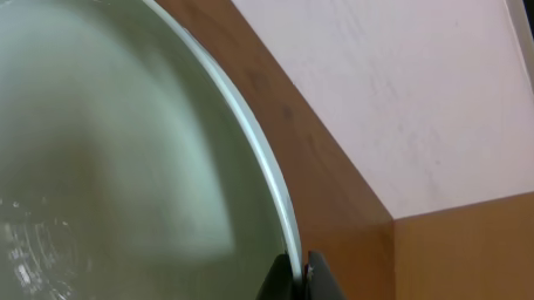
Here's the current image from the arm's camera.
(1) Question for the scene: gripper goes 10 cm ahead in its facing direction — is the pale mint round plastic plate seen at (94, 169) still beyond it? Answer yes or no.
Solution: no
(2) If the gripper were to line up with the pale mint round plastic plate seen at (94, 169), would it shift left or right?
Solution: left
